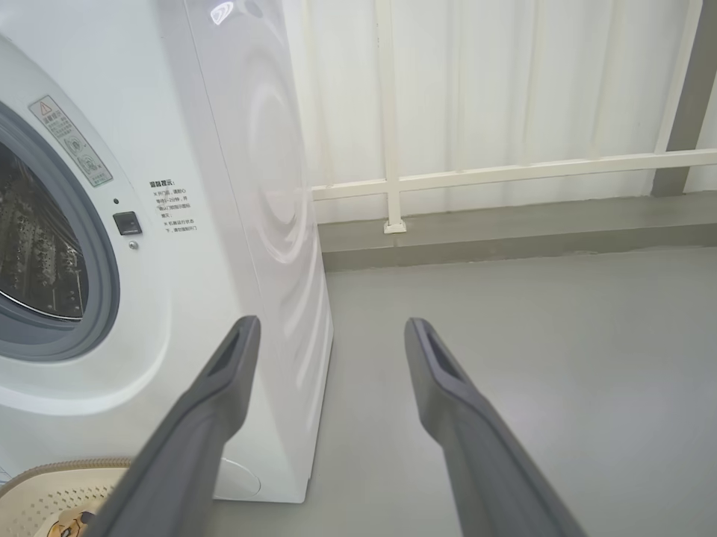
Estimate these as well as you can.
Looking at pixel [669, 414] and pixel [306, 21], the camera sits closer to pixel [669, 414].
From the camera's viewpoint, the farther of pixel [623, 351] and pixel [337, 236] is pixel [337, 236].
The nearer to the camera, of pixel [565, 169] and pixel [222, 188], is pixel [222, 188].
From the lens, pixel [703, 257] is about 1047 mm away.
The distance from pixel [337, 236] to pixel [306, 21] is 634 mm.
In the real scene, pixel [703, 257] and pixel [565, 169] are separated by 431 mm, point to point.
